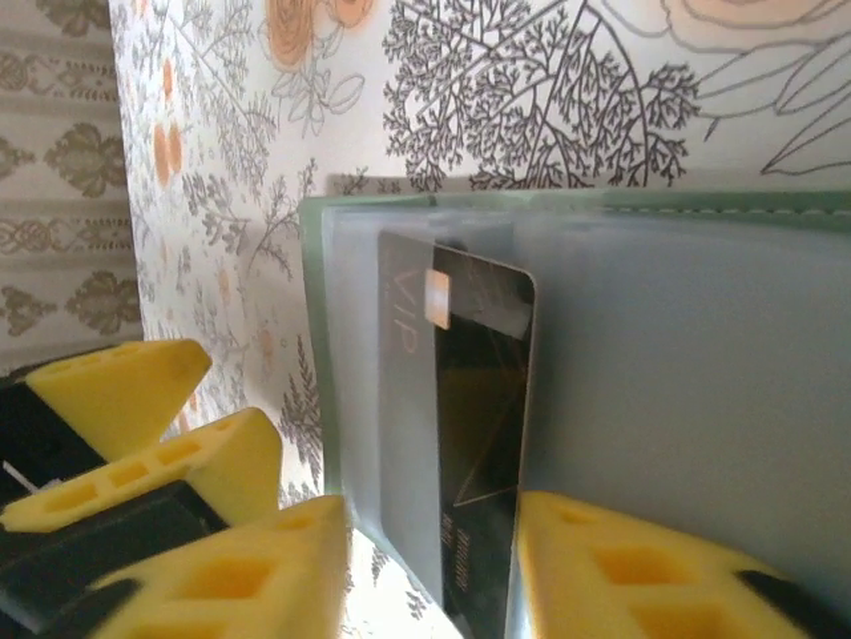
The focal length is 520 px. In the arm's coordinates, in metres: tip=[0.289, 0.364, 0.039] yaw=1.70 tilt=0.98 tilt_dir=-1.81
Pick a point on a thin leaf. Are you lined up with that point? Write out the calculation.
Thin leaf: at (819, 79)
Where the gripper would land if it went straight down: (499, 492)
Error right in the image ≈ 0.046 m
Error up in the image ≈ 0.067 m
Image right, in the arm's axes = (cos(yaw), sin(yaw)) = (cos(1.70), sin(1.70)) = (-0.129, 0.992)
Image up, in the arm's axes = (-sin(yaw), cos(yaw)) = (-0.992, -0.129)
Move = error right * image right + error up * image up = 0.046 * (-0.129, 0.992) + 0.067 * (-0.992, -0.129) = (-0.072, 0.037) m
Goal = tip + move = (0.289, 0.364) + (-0.072, 0.037) = (0.217, 0.401) m
Distance to move = sqrt((-0.072)^2 + 0.037^2) = 0.081 m
Lined up (within 0.02 m)? 0.081 >= 0.02, so no
